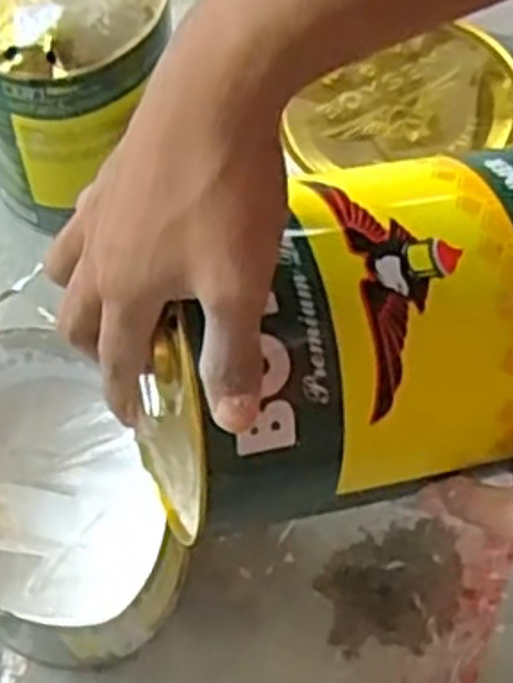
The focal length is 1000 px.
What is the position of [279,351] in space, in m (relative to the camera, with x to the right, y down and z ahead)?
(0.009, 0.004, 0.408)

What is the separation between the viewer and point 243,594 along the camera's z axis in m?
0.713

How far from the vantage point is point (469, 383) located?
454mm

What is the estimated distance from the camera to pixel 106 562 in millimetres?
566

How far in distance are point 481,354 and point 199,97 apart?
180 mm

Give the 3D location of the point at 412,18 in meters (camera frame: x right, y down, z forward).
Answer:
(0.051, -0.107, 0.346)

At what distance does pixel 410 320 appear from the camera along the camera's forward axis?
43.1 cm

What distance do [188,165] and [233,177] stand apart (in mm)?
17

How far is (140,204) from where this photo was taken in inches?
14.56

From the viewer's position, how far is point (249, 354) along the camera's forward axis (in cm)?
38.0

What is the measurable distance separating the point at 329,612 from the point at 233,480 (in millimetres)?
313

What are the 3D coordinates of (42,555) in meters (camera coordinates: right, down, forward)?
(-0.129, 0.129, 0.586)

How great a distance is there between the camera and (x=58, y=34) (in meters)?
0.663

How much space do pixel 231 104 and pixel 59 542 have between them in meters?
0.332

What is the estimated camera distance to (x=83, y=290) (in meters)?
0.413

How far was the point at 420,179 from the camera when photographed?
47.4 cm
